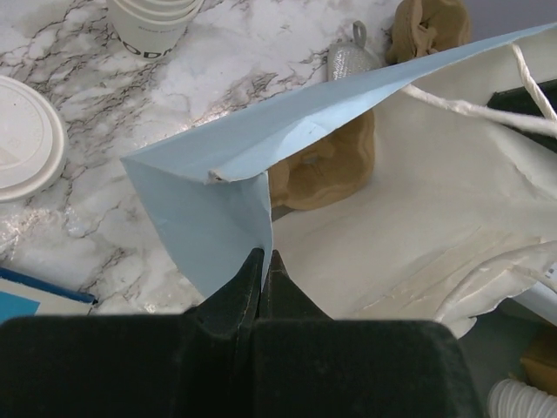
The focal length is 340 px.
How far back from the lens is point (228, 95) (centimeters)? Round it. Roughly 42 cm from the viewpoint.
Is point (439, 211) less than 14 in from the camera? yes
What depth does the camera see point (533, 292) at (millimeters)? Approximately 357 mm.
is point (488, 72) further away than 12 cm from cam yes
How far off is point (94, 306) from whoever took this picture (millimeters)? It's 349 mm away.
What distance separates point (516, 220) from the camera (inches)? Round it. Somewhere near 9 in.
